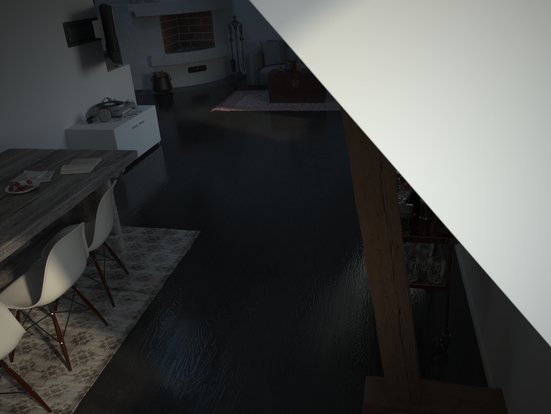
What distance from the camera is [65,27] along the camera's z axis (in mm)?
5292

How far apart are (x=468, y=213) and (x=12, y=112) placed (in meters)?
4.80

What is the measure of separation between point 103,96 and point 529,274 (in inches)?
237

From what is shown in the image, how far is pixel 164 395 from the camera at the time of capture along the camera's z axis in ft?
8.14

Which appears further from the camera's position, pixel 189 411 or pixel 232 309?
pixel 232 309

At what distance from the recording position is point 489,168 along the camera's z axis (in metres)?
0.80

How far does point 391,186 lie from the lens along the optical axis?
171 centimetres

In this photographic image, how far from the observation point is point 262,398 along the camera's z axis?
95.5 inches

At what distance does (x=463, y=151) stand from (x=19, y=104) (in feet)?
16.0

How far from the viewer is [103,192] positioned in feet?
11.8

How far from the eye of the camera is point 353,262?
3511 millimetres

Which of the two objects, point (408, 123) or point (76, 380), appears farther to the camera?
point (76, 380)

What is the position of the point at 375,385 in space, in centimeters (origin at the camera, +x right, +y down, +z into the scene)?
(48, 85, 227)

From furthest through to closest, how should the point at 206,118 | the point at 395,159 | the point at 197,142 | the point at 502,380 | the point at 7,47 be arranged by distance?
the point at 206,118 → the point at 197,142 → the point at 7,47 → the point at 502,380 → the point at 395,159

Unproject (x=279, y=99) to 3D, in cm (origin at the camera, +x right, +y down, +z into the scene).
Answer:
(7, -179, 796)

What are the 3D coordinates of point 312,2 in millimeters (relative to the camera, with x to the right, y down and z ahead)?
(58, -318, 746)

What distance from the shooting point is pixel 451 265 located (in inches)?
95.5

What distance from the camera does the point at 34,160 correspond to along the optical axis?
11.7 feet

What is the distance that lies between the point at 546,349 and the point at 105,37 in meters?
5.84

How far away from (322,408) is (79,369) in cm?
137

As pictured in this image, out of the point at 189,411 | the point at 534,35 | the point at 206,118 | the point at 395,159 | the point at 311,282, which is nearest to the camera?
the point at 534,35

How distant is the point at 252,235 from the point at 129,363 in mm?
1542

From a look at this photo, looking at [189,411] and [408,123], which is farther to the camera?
[189,411]
